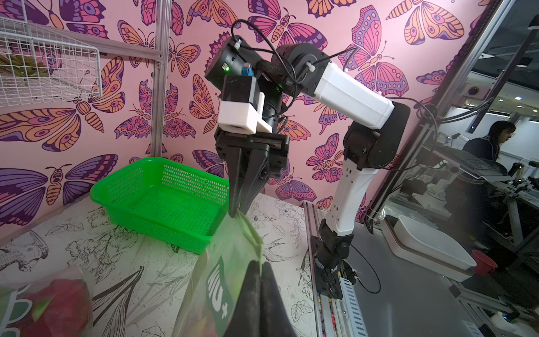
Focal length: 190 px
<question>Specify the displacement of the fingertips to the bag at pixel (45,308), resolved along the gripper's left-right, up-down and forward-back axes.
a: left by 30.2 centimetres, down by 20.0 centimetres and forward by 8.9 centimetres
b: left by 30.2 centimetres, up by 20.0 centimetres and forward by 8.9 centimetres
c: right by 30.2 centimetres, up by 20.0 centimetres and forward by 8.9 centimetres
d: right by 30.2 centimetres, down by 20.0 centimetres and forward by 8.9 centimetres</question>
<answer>a</answer>
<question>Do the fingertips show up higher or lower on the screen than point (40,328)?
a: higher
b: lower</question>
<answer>a</answer>
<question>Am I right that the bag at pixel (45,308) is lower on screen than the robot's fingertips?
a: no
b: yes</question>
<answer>b</answer>
